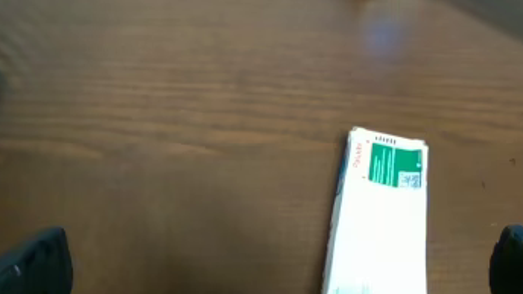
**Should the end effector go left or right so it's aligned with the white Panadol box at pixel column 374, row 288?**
right

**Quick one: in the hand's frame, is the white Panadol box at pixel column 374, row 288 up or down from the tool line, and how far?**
down by 138 mm

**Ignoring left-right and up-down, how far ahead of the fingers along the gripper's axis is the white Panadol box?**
110 mm

